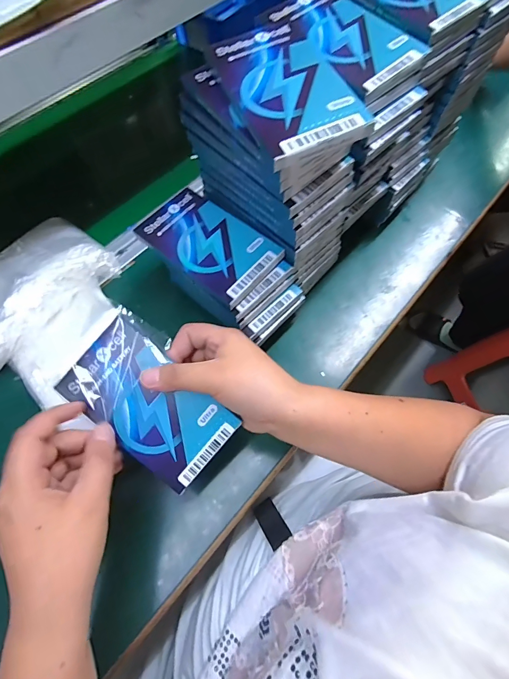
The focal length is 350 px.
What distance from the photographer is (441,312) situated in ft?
3.92

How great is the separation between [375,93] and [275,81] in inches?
3.32

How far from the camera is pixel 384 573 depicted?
0.20 meters

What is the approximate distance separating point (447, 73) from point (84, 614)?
0.54 m

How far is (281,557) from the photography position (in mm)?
309

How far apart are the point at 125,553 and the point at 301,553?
172 mm

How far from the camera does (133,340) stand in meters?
0.28

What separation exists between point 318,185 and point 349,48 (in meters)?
0.12

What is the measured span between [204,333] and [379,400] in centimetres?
15.8

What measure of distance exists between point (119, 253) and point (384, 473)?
399 millimetres

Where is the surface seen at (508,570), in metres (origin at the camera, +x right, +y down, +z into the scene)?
(0.118, 0.107, 0.163)

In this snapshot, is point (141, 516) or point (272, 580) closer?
point (272, 580)

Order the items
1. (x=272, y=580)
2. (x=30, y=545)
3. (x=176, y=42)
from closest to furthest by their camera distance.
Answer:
1. (x=30, y=545)
2. (x=272, y=580)
3. (x=176, y=42)

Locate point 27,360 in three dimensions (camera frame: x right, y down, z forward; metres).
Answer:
(-0.239, 0.022, 0.371)

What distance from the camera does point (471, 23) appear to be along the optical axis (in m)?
0.32

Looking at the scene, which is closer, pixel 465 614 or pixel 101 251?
pixel 465 614

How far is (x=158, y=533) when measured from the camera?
0.37m

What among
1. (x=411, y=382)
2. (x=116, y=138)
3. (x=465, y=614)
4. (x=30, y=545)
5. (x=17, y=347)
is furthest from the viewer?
(x=411, y=382)

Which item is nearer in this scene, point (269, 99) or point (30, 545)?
point (30, 545)

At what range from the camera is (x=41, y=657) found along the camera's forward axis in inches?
7.90

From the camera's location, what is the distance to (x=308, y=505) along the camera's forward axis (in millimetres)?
389

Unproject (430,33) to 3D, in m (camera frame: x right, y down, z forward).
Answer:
(0.145, -0.253, 0.291)

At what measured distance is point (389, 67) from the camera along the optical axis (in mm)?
283
